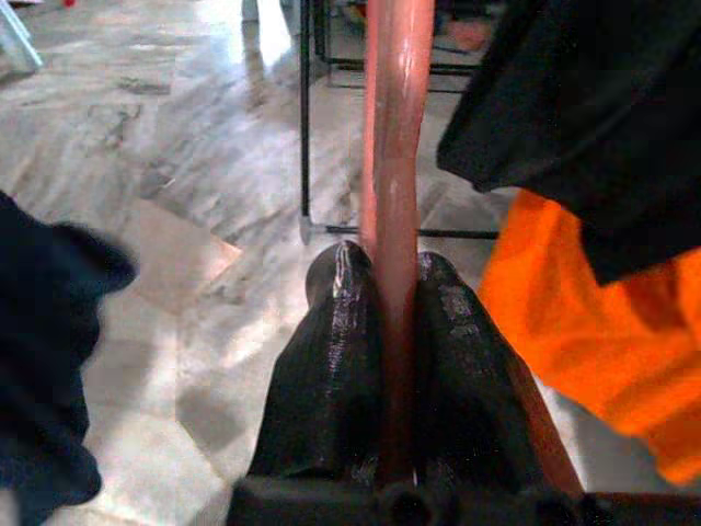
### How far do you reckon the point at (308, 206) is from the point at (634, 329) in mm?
627 mm

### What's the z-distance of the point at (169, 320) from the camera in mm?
852 mm

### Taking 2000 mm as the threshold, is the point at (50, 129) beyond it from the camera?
No

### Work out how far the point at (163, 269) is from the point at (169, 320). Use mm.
131 mm

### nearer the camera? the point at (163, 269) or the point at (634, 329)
The point at (634, 329)

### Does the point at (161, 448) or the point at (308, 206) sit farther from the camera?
The point at (308, 206)

